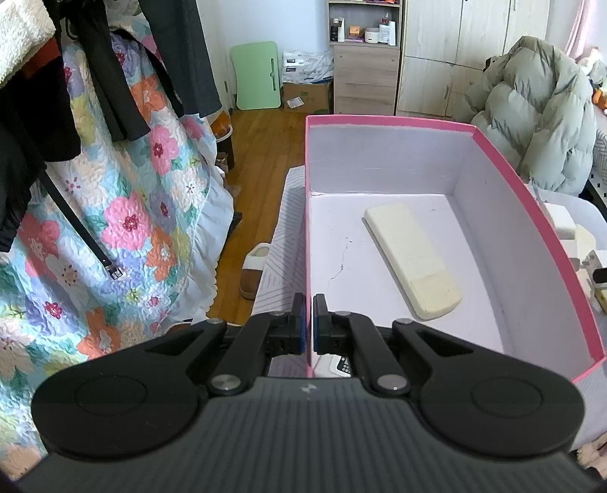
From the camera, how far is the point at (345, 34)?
159.3 centimeters
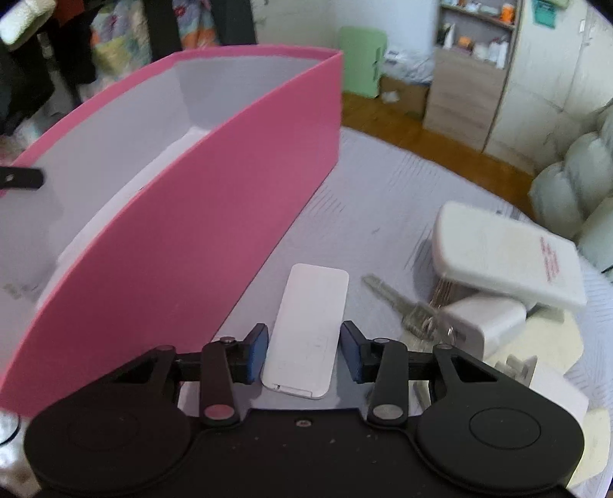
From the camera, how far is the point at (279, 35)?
132.8 centimeters
